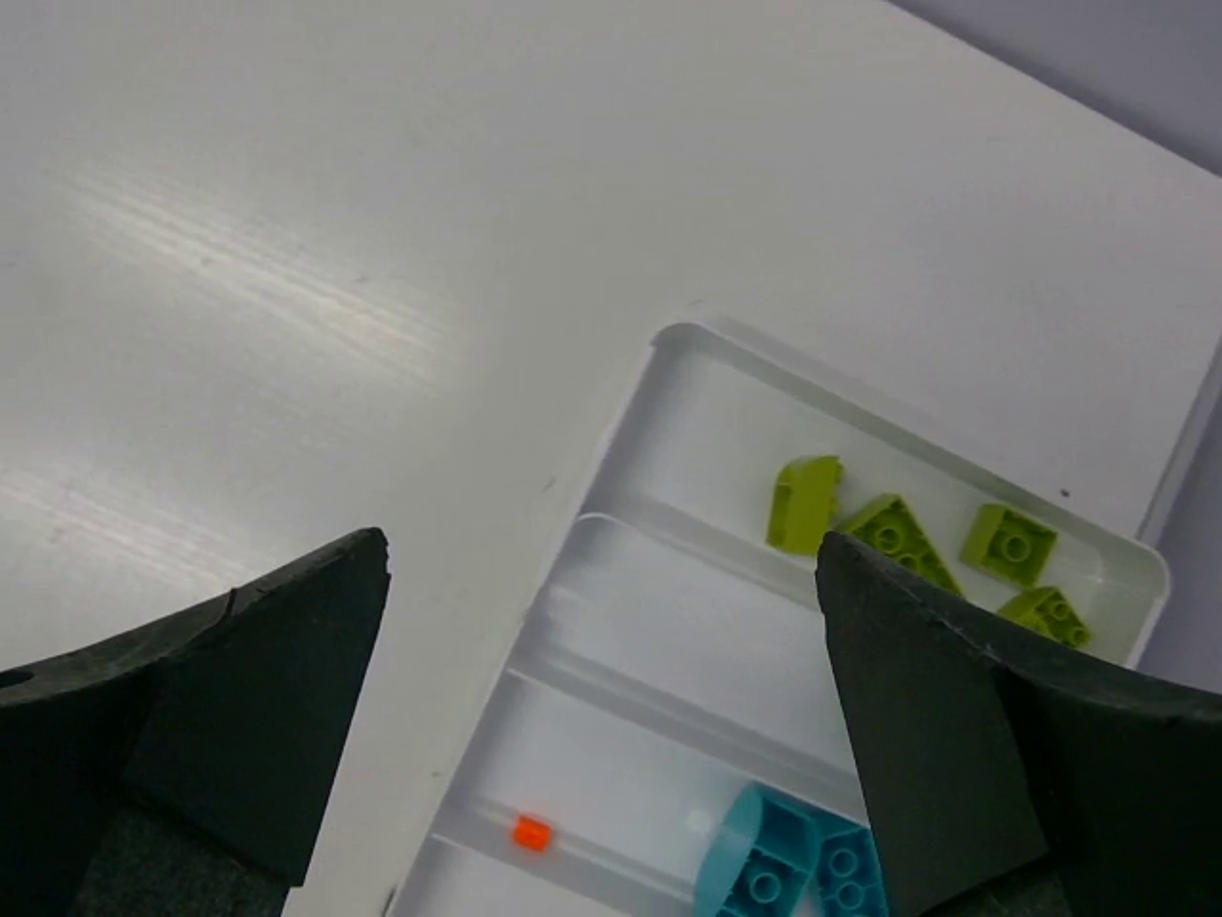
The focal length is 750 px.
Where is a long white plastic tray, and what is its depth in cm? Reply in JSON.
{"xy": [669, 682], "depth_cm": 36.6}
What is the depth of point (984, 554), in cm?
35.6
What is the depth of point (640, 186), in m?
0.371
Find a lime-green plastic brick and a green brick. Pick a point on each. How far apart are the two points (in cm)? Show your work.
Lime-green plastic brick: at (804, 495), depth ≈ 34.2 cm
Green brick: at (1007, 545), depth ≈ 36.1 cm
Difference across the image ≈ 10.6 cm
Depth difference = 36.1 − 34.2 = 1.9 cm
Total distance = √(difference across the image² + depth difference²) = √(10.6² + 1.9²) = 10.8 cm
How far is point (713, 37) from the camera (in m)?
0.374
